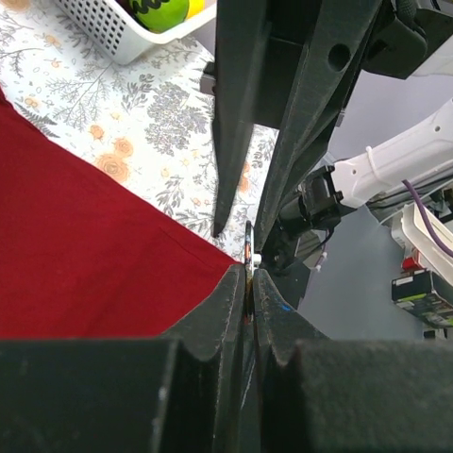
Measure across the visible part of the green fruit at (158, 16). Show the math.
True size ≈ 6.8 cm
Endpoints: (136, 16), (185, 16)
Apparent size = 185 − 136 = 49 px
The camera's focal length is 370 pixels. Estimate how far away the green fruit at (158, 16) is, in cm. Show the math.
Depth = focal length × true size / apparent size = 370 × 6.8 / 49 = 51.3 cm
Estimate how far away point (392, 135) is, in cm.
80.7
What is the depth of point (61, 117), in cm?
47.2
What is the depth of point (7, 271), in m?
0.37
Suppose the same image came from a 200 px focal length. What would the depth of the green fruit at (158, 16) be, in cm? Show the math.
Depth = focal length × true size / apparent size = 200 × 6.8 / 49 = 27.8 cm
